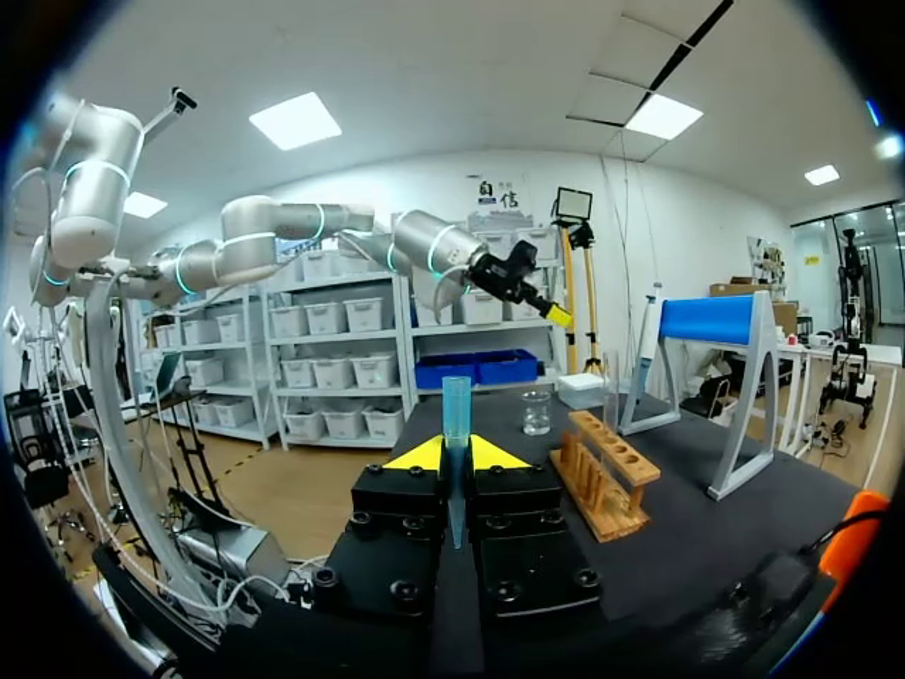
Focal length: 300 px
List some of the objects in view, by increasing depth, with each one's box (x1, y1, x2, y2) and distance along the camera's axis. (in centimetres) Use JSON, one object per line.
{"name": "wooden test tube rack", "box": [550, 412, 660, 542], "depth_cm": 27.9}
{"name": "glass beaker", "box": [522, 390, 551, 436], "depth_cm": 59.7}
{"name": "white storage bin", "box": [461, 291, 503, 325], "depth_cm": 198.5}
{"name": "blue plastic bin", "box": [475, 349, 539, 385], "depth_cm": 199.4}
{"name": "blue plastic bin", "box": [416, 354, 478, 389], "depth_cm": 201.2}
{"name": "white storage bin", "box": [513, 228, 559, 260], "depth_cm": 201.6}
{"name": "white storage bin", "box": [505, 287, 547, 321], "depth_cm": 205.2}
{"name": "white storage bin", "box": [349, 352, 397, 389], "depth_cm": 206.7}
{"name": "white storage bin", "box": [475, 231, 513, 260], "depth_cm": 206.7}
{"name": "white storage bin", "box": [270, 306, 308, 338], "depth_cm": 208.2}
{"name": "white storage bin", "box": [344, 297, 383, 332], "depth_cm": 208.5}
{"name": "white storage bin", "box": [311, 358, 354, 389], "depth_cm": 208.5}
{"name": "white storage bin", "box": [304, 301, 348, 335], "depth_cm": 211.4}
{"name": "white storage bin", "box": [322, 403, 365, 440], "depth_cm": 211.7}
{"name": "white storage bin", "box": [363, 406, 404, 441], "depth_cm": 212.3}
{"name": "white storage bin", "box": [281, 359, 315, 388], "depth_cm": 215.9}
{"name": "white storage bin", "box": [215, 399, 255, 429], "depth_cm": 220.2}

